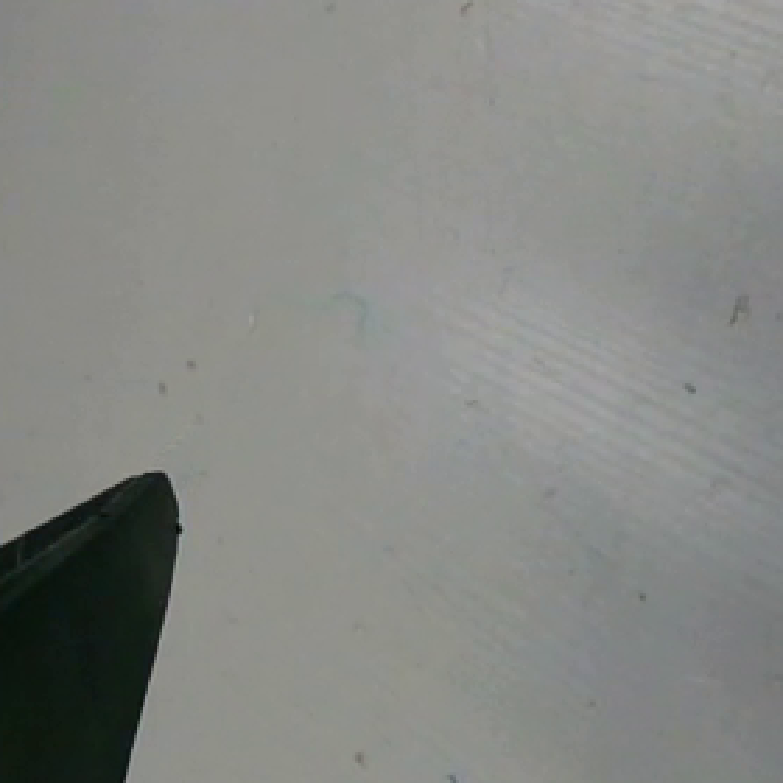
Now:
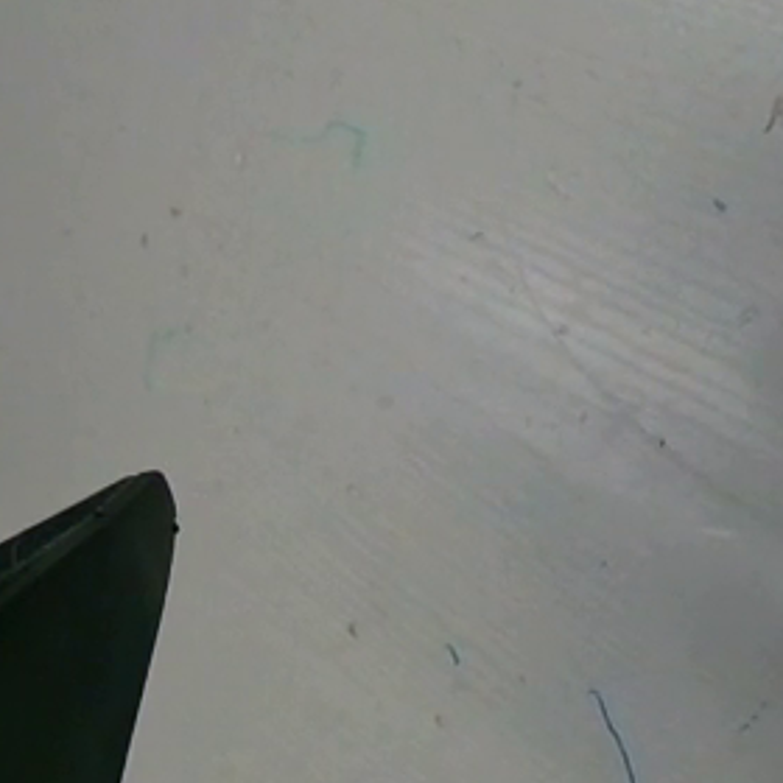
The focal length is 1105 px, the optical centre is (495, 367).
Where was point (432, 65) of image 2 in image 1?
[429, 246]
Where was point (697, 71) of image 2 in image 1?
[667, 266]
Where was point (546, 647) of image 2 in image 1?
[540, 779]
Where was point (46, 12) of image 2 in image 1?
[70, 175]
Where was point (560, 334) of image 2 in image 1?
[549, 493]
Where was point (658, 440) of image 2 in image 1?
[639, 592]
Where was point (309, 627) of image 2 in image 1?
[318, 755]
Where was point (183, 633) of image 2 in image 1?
[197, 757]
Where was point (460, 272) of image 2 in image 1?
[457, 434]
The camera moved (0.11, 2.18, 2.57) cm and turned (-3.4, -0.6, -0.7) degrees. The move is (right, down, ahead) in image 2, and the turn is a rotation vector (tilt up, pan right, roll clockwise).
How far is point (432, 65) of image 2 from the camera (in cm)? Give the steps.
In image 1: (429, 246)
Lens distortion: small
Without the rotation = (429, 246) rotated by (3.4, 0.6, 0.7) degrees = (442, 178)
Disparity in y = 178 − 65 = 113 px
Pixels from centre = 178 − 367 = -189 px
Depth = (focal length × move down − pixels from centre × move ahead) ÷ disparity = (1105 × 2.18 − (-189) × 2.57) ÷ 113 = (2408.9 − (-485.73)) ÷ 113 = 2894.63 ÷ 113 = 25.6 cm
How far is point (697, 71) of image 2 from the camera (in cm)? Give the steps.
In image 1: (667, 266)
Lens distortion: small
Without the rotation = (667, 266) rotated by (3.4, 0.6, 0.7) degrees = (682, 201)
Disparity in y = 201 − 71 = 130 px
Pixels from centre = 201 − 367 = -166 px
Depth = (focal length × move down − pixels from centre × move ahead) ÷ disparity = (1105 × 2.18 − (-166) × 2.57) ÷ 130 = (2408.9 − (-426.62)) ÷ 130 = 2835.52 ÷ 130 = 21.8 cm
